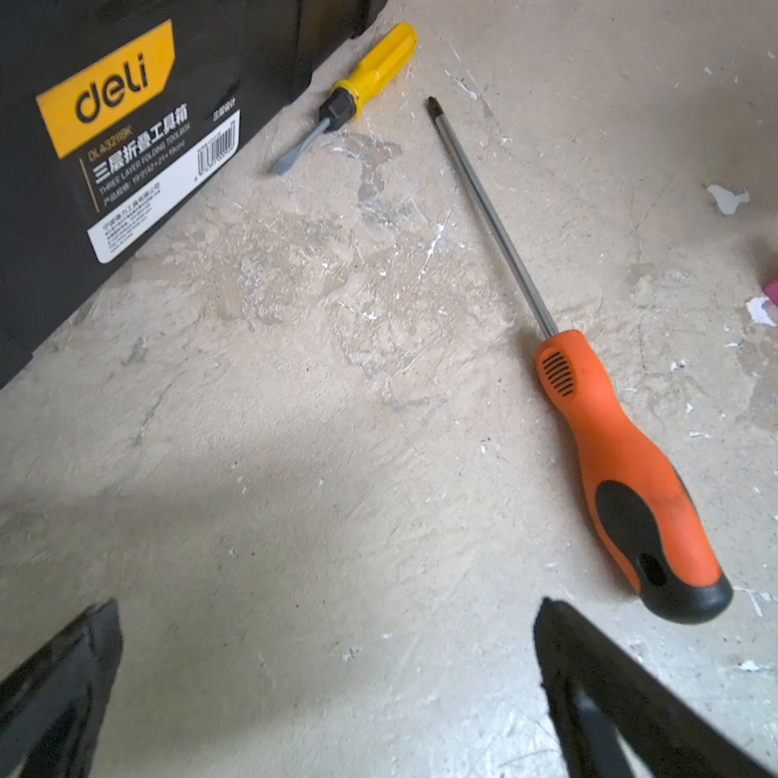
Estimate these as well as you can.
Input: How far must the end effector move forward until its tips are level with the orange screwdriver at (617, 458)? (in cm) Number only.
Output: 7.4
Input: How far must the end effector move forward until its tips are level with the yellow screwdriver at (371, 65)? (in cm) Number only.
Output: 21.3
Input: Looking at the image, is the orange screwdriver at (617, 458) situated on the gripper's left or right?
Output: right
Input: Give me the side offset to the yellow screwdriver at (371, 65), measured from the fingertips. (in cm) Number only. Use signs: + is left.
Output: -2.0
